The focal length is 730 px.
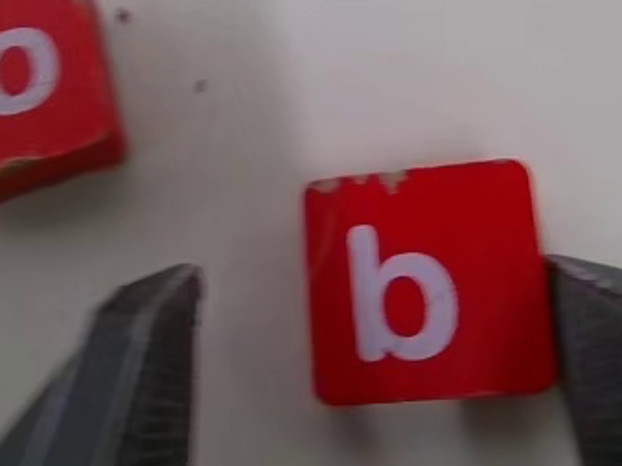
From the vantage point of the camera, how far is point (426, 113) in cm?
11.4

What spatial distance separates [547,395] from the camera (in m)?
0.102

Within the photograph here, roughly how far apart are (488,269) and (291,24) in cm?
5.1

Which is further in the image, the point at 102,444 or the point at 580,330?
the point at 580,330

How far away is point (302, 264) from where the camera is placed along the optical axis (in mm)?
108

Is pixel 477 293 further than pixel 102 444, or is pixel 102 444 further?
pixel 477 293

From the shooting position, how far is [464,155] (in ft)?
0.368

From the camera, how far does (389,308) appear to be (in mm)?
96

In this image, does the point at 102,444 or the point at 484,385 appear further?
the point at 484,385

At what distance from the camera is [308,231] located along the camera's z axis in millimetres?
99

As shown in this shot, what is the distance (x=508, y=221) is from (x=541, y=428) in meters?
0.029

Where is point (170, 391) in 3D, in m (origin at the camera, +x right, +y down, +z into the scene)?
(-0.017, 0.019, 0.088)

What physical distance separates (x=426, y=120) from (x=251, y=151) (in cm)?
2.7

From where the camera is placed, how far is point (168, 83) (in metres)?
0.116

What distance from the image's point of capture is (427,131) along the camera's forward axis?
113mm

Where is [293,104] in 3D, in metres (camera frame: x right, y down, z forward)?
(-0.003, -0.020, 0.115)

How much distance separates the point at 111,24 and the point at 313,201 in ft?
0.160

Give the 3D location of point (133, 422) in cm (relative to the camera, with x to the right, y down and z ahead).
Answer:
(-1.7, 1.8, 6.9)

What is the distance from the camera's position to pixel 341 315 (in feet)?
0.314

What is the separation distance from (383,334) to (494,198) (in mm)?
24
